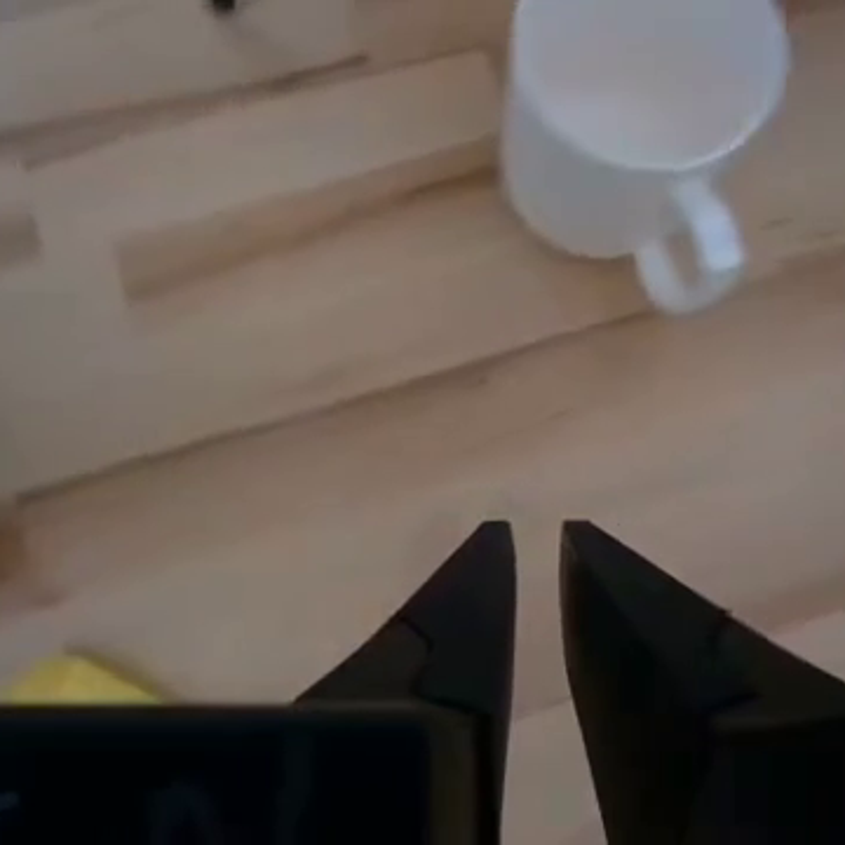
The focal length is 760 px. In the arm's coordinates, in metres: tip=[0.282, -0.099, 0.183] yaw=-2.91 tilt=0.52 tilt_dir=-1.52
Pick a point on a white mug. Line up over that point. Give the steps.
White mug: at (646, 78)
Going straight down, the gripper lands at: (451, 558)
Error right in the image ≈ 0.054 m
Error up in the image ≈ 0.147 m
Image right, in the arm's axes = (cos(yaw), sin(yaw)) = (cos(-2.91), sin(-2.91)) = (-0.973, -0.230)
Image up, in the arm's axes = (-sin(yaw), cos(yaw)) = (0.230, -0.973)
Move = error right × image right + error up × image up = 0.054 × (-0.973, -0.230) + 0.147 × (0.230, -0.973) = (-0.019, -0.155) m
Goal = tip + move = (0.282, -0.099) + (-0.019, -0.155) = (0.263, -0.254) m
Distance to move = √((-0.019)² + (-0.155)²) = 0.156 m
Lined up before the move (within 0.02 m)? 0.156 ≥ 0.02, so no
